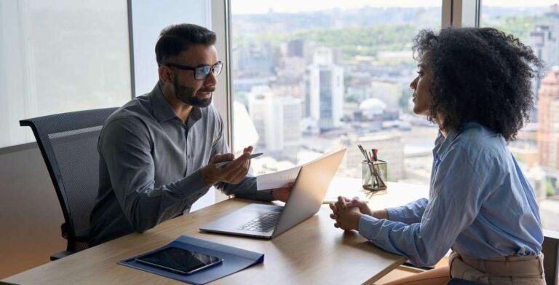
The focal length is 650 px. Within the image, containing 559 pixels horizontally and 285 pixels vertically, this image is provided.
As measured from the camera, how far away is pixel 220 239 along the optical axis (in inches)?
75.1

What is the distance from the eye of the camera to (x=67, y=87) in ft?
9.85

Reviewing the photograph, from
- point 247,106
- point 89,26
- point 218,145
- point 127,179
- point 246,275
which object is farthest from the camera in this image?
point 247,106

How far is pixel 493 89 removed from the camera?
1767 millimetres

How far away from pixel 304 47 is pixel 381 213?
5.35 feet

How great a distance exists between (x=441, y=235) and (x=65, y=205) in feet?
4.18

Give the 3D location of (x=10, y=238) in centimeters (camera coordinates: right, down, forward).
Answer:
(-118, 42, 283)

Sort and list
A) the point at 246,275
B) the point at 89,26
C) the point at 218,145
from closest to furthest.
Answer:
the point at 246,275 < the point at 218,145 < the point at 89,26

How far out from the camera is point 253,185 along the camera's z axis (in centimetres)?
236

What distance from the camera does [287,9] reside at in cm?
354

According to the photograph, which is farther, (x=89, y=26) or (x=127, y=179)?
(x=89, y=26)

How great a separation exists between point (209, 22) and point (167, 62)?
1.46 m

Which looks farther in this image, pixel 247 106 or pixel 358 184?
pixel 247 106

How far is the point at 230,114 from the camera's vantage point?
3822 millimetres

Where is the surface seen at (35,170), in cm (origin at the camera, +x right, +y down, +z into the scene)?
(-110, 12, 291)

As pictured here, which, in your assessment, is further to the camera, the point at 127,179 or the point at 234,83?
the point at 234,83

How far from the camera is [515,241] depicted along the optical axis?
1724 millimetres

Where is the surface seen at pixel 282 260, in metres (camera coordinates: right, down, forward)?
(0.01, 0.31, 1.72)

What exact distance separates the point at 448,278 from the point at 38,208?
6.19 feet

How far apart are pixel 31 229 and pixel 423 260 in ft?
6.36

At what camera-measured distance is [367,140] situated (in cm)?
322

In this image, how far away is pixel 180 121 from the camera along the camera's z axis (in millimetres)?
2365

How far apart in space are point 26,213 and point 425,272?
1802 mm
